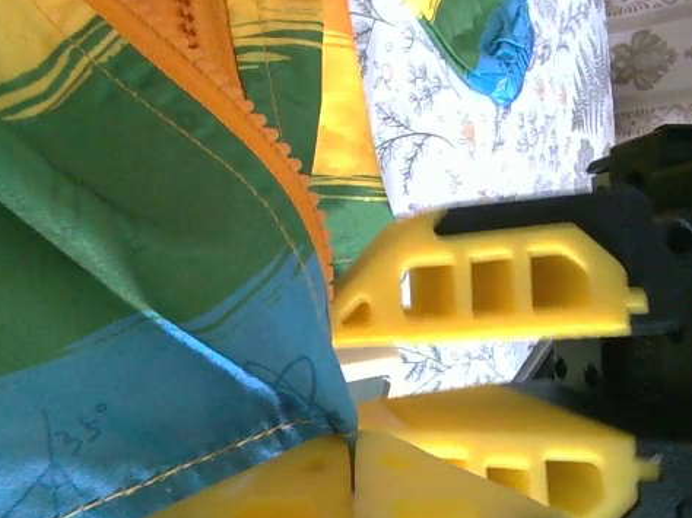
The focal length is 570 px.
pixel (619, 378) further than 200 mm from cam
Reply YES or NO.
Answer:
NO.
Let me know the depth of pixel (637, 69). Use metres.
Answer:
0.644 m.
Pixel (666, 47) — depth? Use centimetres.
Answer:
61.8 cm.
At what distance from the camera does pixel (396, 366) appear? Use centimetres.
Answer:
25.7 cm.
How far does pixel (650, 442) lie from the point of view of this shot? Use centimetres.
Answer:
10.0 cm.
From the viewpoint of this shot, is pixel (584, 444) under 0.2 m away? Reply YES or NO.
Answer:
YES.
